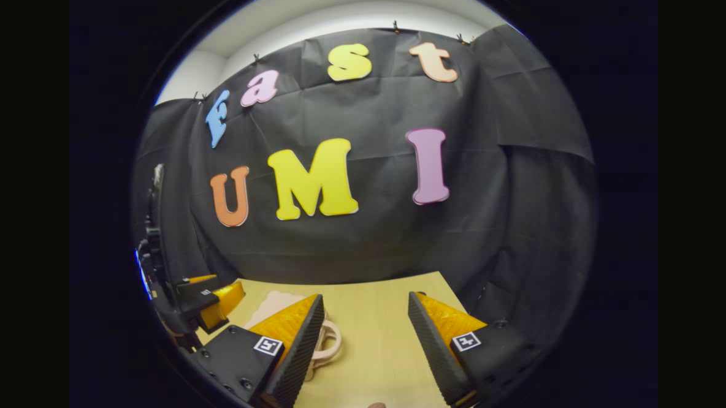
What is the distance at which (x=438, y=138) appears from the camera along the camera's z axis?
2.268 ft

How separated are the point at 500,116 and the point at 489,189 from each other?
40.6 cm

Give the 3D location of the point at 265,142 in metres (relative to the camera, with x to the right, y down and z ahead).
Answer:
(-0.391, -0.295, 0.719)

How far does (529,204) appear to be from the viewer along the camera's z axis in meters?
0.678

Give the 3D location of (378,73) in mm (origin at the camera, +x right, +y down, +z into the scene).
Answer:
(62, -594, 645)

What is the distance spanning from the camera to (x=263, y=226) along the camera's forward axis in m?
0.792

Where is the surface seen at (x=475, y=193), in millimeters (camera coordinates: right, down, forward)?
(476, -62, 763)

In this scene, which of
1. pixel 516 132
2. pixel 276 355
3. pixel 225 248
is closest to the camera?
pixel 276 355

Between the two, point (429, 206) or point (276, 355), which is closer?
point (276, 355)

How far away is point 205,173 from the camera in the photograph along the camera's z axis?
76.4 centimetres

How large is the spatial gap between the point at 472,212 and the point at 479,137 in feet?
1.216

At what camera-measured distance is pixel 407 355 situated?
404 millimetres

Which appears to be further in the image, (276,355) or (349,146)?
(349,146)

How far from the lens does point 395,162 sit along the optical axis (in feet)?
2.328

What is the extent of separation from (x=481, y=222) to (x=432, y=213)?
25.0 cm

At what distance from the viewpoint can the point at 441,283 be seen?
74.3 centimetres

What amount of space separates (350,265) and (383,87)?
83.3 centimetres

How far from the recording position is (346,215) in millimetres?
761

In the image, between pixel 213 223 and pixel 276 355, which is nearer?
pixel 276 355

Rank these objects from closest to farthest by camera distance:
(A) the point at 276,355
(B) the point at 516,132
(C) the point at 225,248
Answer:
(A) the point at 276,355 → (B) the point at 516,132 → (C) the point at 225,248

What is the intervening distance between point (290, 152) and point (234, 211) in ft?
1.348

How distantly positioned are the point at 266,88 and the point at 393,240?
0.922 m

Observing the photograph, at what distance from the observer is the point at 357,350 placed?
445 mm
